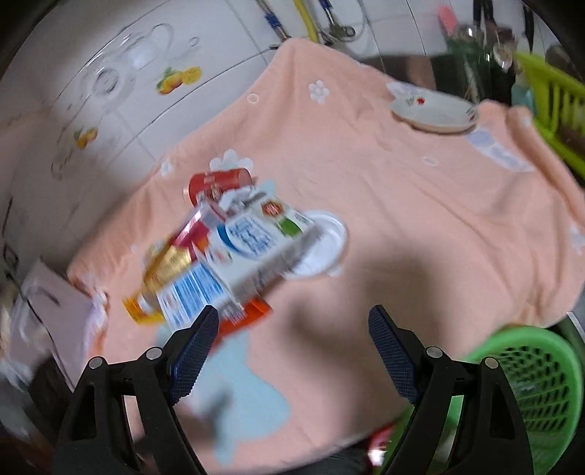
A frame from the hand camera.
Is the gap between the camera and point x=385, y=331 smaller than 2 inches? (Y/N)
N
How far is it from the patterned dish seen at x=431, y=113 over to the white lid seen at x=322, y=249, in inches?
14.4 inches
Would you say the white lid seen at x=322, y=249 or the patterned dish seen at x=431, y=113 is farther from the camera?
the patterned dish
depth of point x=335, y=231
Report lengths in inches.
9.6 inches
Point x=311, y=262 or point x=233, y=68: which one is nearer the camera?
point x=311, y=262
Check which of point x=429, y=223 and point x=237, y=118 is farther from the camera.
point x=237, y=118
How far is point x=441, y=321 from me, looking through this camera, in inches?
6.1 inches
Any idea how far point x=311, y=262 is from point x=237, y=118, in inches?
14.0 inches
